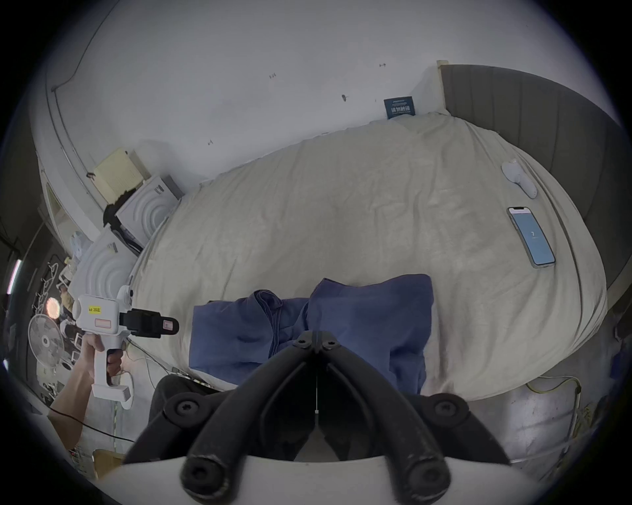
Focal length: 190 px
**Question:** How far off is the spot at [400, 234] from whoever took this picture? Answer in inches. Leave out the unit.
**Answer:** 12.5

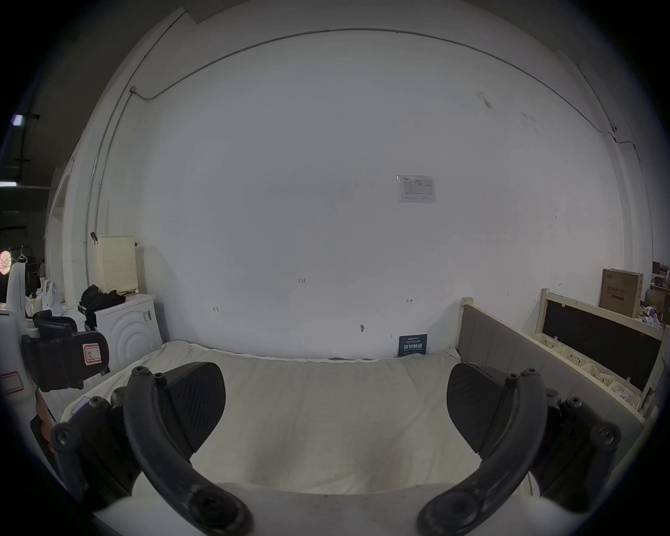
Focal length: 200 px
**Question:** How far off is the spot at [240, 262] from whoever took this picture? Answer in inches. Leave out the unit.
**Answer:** 45.0

